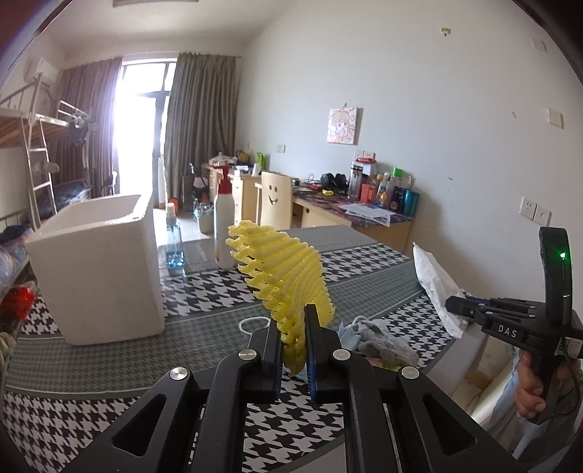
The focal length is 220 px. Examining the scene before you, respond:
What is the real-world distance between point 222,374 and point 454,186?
1283 millimetres

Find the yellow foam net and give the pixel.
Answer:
(282,273)

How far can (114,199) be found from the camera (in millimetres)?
269

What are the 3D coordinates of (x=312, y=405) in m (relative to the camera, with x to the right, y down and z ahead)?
(0.020, 0.159, 0.196)

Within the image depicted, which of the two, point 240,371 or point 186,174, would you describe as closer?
point 240,371

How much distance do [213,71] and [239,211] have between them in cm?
283.8

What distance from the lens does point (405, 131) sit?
108.4 centimetres

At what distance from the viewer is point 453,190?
0.93 meters

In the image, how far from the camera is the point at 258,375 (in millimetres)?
72

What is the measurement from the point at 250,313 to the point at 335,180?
50.13 inches

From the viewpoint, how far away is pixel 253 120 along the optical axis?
2703 millimetres

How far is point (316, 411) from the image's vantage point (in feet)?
0.62

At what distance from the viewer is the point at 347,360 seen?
0.07m

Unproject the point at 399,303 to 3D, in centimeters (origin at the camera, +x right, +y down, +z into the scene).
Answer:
(19.7, 9.4, 37.8)

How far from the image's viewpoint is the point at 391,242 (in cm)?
108.7

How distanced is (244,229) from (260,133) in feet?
9.66

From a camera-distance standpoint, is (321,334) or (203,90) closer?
(321,334)

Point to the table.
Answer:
(109, 364)

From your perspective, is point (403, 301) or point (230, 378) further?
point (403, 301)
